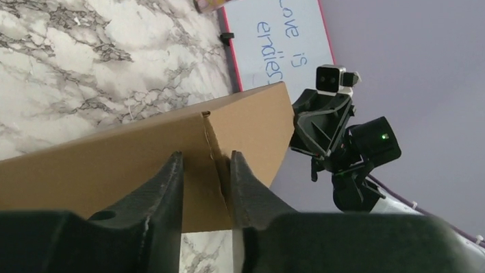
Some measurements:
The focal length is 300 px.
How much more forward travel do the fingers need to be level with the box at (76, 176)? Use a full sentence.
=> The forward offset of the box at (76, 176) from the gripper's fingertips along the gripper's pointing direction is 0.6 centimetres.
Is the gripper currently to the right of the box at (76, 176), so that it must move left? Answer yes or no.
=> yes
